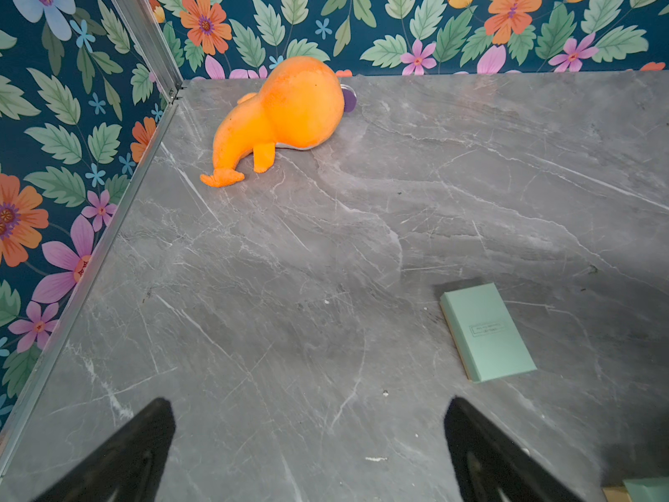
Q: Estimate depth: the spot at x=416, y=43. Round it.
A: about 0.48 metres
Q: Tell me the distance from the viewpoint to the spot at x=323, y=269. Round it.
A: about 0.34 metres
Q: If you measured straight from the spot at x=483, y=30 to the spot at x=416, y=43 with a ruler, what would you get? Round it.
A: about 0.10 metres
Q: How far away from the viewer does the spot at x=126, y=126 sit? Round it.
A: about 0.45 metres
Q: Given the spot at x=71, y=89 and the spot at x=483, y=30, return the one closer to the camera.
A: the spot at x=71, y=89
